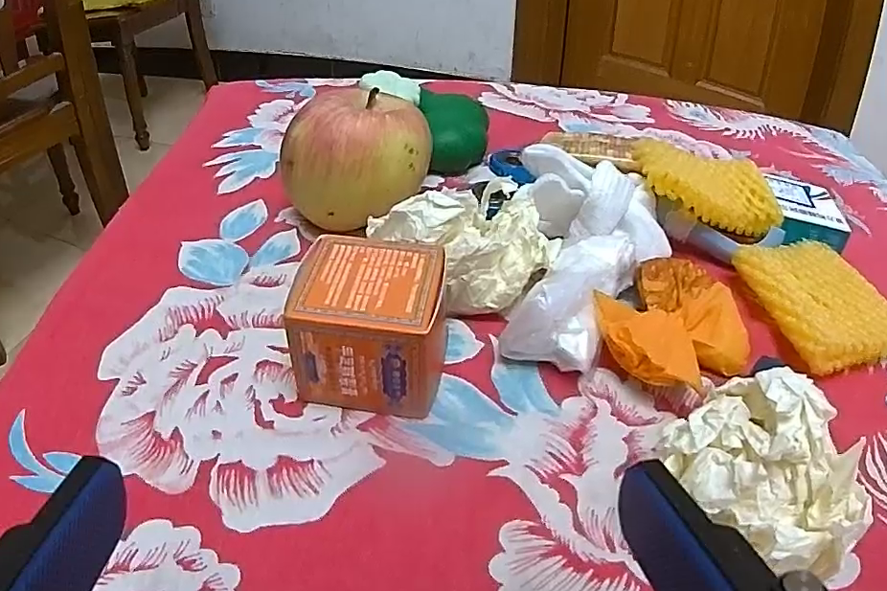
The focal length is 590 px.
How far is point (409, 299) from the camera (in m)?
0.188
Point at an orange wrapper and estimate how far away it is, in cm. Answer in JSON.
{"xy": [671, 330], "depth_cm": 20.4}
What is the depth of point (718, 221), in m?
0.252
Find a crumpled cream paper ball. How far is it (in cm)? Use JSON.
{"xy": [767, 474], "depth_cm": 13.2}
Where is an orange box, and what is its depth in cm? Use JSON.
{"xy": [370, 330], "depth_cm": 18.2}
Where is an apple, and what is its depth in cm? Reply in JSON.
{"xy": [355, 158], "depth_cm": 25.4}
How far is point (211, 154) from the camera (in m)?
0.374
